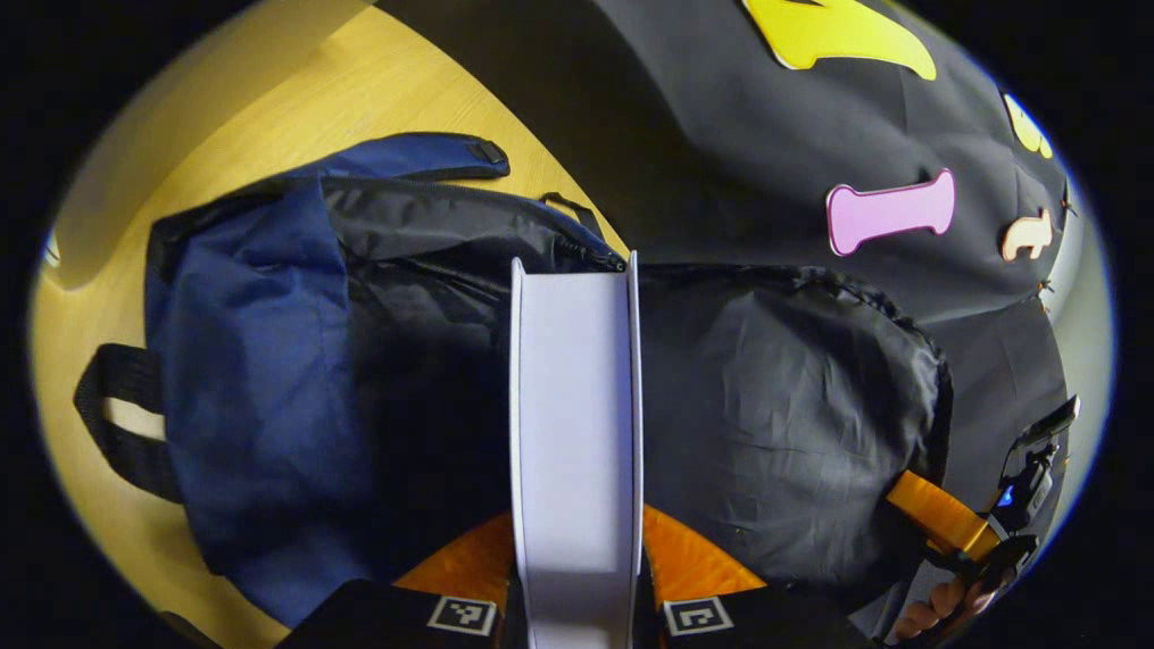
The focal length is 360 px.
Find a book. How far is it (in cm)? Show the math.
Pixel: (573, 446)
Edges: (510, 471), (642, 469)
Apparent size = √((642 − 510)² + (471 − 469)²) = 132 px
True size ≈ 3.9 cm
Distance = focal length × true size ÷ apparent size = 360 × 3.9 ÷ 132 = 10.6 cm
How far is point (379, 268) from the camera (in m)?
0.164
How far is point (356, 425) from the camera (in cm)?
14.5
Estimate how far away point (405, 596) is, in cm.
6.1
